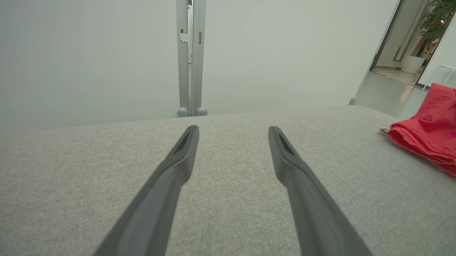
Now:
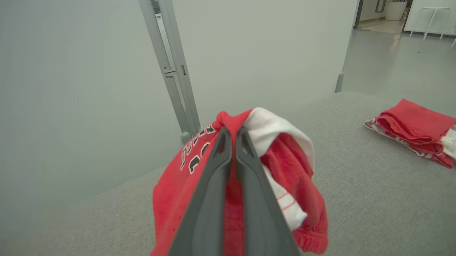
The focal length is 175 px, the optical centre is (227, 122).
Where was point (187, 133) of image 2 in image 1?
[185, 109]
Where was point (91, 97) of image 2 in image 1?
[97, 36]
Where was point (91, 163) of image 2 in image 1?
[75, 109]
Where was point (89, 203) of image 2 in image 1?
[52, 128]
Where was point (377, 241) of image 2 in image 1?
[397, 241]
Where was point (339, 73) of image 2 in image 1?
[351, 97]
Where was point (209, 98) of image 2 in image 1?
[218, 78]
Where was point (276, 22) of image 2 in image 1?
[304, 22]
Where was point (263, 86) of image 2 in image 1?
[275, 84]
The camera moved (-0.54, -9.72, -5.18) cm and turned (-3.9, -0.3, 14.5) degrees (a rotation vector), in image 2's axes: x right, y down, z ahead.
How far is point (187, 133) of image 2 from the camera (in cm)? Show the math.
Same point in image 1: (185, 109)
Lens distortion: small
Corrected for the turn = (185, 109) rotated by (3.9, 0.3, -14.5) degrees = (182, 108)
Parallax in y = 108 - 133 = -25 px
Pixels from centre = 108 - 122 = -14 px
Depth = (focal length · move down - pixels from centre · move ahead) / parallax = (175 · (-9.72) - (-14) · (-5.18)) / (-25) = (-1701 - 72.52) / (-25) = -1773.52 / (-25) = 70.9 cm
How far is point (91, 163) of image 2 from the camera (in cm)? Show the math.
Same point in image 1: (75, 109)
Lens distortion: small
Corrected for the turn = (75, 109) rotated by (3.9, 0.3, -14.5) degrees = (77, 135)
Parallax in y = 135 - 163 = -28 px
Pixels from centre = 135 - 122 = 13 px
Depth = (focal length · move down - pixels from centre · move ahead) / parallax = (175 · (-9.72) - 13 · (-5.18)) / (-28) = (-1701 - (-67.34)) / (-28) = -1633.66 / (-28) = 58.3 cm
